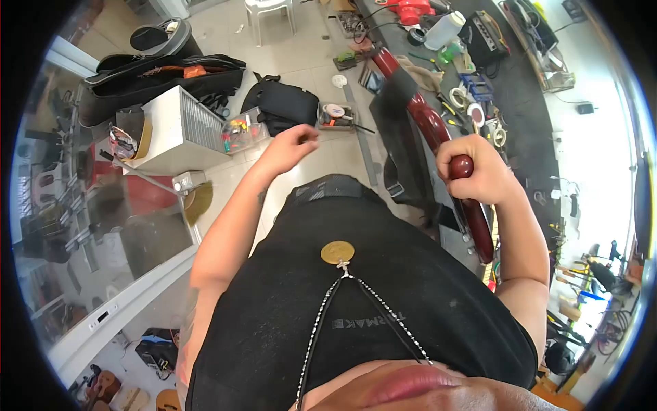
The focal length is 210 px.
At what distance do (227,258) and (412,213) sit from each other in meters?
1.522

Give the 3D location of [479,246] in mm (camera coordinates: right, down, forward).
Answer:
(297, 86, 343)

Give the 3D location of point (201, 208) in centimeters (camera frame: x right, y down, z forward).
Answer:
(-93.1, 2.6, 129.1)

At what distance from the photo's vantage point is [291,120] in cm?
131.5

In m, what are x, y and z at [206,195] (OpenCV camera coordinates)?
(-0.904, -0.067, 1.319)

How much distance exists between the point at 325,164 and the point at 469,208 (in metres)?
1.197

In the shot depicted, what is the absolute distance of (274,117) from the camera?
51.92 inches

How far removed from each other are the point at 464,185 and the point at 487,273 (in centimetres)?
94.2

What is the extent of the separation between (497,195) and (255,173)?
1.335ft

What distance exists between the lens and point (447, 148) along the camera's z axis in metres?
0.247

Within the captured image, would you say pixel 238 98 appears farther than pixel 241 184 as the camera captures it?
Yes

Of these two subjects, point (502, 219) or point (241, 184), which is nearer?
point (502, 219)

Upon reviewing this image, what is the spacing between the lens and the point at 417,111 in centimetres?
35.6

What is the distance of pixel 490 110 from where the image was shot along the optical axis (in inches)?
30.48

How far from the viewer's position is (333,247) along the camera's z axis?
28.5 cm

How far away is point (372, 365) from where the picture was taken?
0.422 feet

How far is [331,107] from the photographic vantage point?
1.307 m

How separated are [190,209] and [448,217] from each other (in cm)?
150.2

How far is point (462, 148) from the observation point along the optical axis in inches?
9.02

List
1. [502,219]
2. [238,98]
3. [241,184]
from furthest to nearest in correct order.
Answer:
[238,98], [241,184], [502,219]

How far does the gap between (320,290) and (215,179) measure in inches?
57.18

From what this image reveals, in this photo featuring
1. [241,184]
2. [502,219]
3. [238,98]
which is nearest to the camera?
[502,219]
